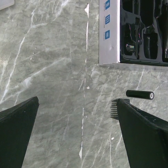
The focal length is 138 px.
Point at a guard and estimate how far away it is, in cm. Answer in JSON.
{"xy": [113, 108], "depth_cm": 32.5}
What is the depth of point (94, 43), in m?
0.293
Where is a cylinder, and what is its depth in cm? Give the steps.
Location: (140, 94)
Opposite edges: (125, 93), (153, 95)
Span in the image = sqrt((153 - 125)^2 + (95 - 93)^2) = 28 px
Physical span ≈ 6.8 cm
Depth = focal length * physical span / span in the image = 138 * 6.8 / 28 = 33.5 cm
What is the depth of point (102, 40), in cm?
28.6
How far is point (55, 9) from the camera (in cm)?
25.0
